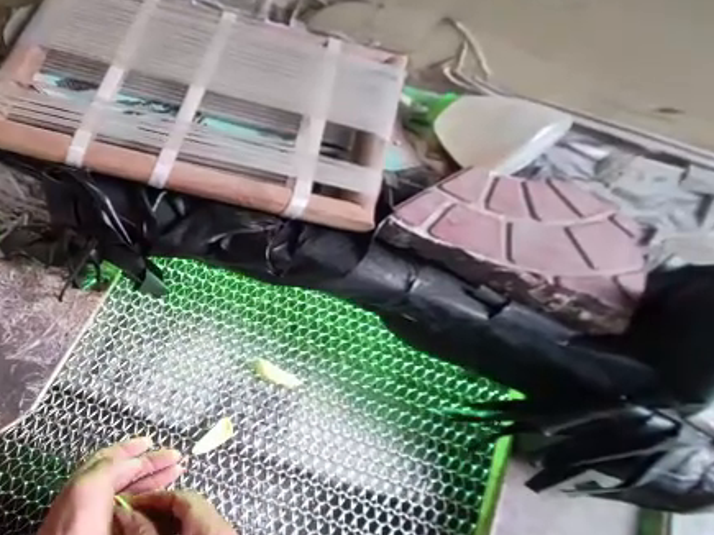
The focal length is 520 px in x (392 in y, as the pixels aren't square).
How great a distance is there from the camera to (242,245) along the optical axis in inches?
15.95

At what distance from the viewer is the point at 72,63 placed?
41.2 centimetres

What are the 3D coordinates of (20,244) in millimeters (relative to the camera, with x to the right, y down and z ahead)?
(-267, -41, 397)

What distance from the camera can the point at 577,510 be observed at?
57.4cm

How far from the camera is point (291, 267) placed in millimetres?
412

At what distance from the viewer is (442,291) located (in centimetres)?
46.0

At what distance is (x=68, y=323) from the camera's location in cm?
42.5

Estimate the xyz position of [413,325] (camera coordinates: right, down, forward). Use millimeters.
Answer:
(44, 62, 488)

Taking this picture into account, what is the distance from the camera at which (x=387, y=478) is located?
0.53 m

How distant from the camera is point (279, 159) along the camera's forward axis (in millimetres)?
452

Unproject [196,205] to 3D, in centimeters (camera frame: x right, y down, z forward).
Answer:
(-10.9, -6.4, 39.4)

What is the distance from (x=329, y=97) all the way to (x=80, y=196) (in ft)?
0.71

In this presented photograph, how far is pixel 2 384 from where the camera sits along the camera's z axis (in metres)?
0.36
